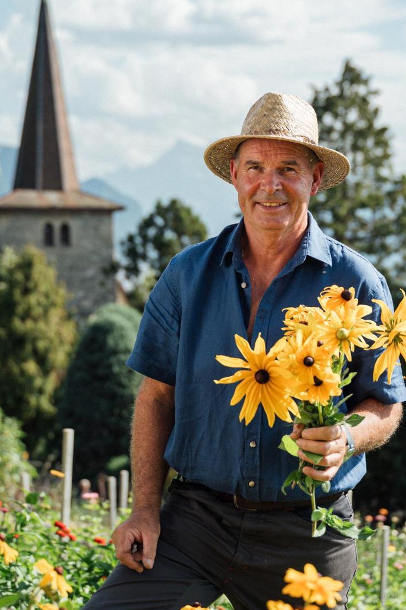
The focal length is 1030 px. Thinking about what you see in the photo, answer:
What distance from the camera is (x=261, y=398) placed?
2.16 meters

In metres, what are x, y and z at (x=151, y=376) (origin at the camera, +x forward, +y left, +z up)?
(3.15, 0.16, -0.22)

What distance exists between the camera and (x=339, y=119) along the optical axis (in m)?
20.2

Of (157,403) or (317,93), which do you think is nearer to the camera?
(157,403)

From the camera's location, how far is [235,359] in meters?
2.13

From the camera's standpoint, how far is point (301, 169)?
2.95 meters

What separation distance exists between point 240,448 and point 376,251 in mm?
18047

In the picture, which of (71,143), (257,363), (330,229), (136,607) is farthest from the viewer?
(71,143)

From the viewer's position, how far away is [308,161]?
299cm

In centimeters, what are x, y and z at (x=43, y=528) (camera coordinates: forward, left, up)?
(423, 66, -92)

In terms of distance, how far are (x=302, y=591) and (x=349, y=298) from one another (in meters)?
0.73

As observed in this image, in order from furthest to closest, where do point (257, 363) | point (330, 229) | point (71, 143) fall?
point (71, 143) → point (330, 229) → point (257, 363)

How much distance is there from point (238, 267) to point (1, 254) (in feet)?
115

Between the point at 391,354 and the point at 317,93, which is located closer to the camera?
the point at 391,354

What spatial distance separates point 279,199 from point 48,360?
87.4ft

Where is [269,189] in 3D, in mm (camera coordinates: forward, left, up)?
(2883, -186, 325)

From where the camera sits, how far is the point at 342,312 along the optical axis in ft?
7.09

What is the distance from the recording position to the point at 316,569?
285 centimetres

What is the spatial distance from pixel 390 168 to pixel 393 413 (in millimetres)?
18443

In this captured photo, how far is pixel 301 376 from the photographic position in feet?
6.69

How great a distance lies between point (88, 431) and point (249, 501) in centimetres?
1803

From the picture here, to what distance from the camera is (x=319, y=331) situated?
2092mm

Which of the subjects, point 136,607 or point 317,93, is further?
point 317,93
